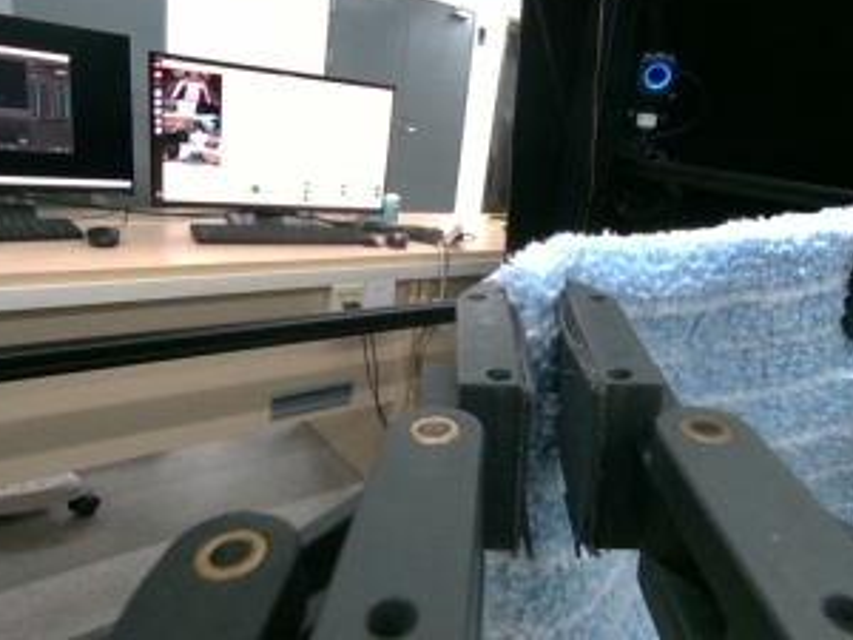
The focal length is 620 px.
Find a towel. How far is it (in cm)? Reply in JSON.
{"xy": [729, 291], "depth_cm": 14.9}
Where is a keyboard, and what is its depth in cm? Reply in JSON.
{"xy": [211, 234], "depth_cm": 142.0}
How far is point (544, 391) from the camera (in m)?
0.100
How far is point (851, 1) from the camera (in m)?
1.051
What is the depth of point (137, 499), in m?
1.640
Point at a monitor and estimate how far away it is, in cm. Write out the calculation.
Position in the image: (271, 135)
Edges: (153, 128), (388, 153)
Span in pixels = sqrt((388 - 153)**2 + (153 - 128)**2) = 236 px
Physical span ~ 59.7 cm
Depth = focal length * physical span / span in pixels = 620 * 59.7 / 236 = 156.8 cm
